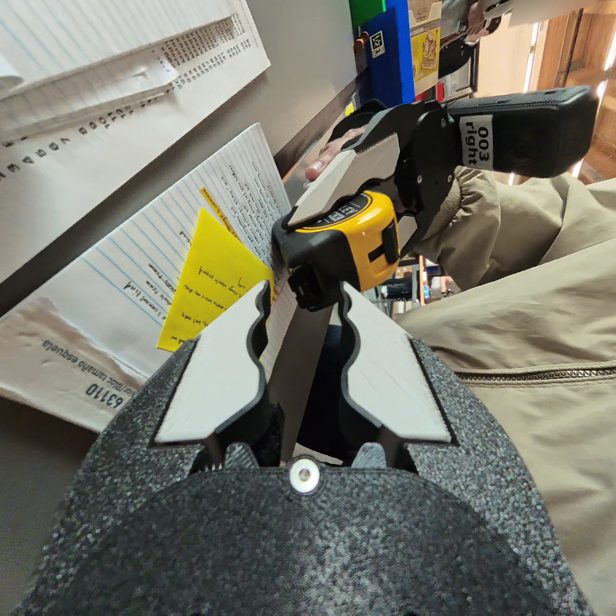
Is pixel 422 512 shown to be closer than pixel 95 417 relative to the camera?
Yes

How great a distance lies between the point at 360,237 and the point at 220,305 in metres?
0.089

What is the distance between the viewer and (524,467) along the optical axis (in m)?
0.057

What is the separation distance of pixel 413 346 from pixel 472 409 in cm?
2.5

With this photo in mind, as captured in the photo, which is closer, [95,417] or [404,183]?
[95,417]

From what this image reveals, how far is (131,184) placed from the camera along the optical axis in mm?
110

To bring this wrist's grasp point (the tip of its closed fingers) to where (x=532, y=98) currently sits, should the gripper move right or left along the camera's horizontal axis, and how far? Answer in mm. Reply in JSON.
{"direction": "right", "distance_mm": 135}

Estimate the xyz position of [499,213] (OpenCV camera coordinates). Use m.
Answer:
(0.230, -0.114, 0.312)

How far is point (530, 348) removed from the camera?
0.235m

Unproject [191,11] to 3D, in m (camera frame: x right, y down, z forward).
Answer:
(-0.064, -0.162, 0.141)

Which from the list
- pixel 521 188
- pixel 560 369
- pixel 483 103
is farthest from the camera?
pixel 521 188

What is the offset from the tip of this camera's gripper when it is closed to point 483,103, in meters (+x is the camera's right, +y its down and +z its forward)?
(0.125, -0.131, 0.031)

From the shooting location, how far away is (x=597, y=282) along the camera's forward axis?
23.1cm

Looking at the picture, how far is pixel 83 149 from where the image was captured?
95mm

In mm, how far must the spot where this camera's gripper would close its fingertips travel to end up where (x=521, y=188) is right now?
372

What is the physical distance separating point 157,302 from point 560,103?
231 mm

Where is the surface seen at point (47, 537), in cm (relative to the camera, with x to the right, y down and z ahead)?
(-8.2, 7.2, 8.1)

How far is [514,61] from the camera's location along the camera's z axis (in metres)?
4.235

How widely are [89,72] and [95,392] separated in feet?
0.393

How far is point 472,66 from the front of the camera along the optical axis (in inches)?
110.37

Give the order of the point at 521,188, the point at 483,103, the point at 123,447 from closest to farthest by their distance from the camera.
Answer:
the point at 123,447 < the point at 483,103 < the point at 521,188

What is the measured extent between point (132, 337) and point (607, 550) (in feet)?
0.927

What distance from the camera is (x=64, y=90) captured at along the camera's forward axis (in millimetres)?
91

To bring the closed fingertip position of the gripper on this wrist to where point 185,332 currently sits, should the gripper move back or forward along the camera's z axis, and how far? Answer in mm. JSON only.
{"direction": "back", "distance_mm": 26}

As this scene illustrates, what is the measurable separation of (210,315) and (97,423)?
0.066m

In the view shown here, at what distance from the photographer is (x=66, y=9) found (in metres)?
0.090

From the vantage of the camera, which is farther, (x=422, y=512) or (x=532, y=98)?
(x=532, y=98)
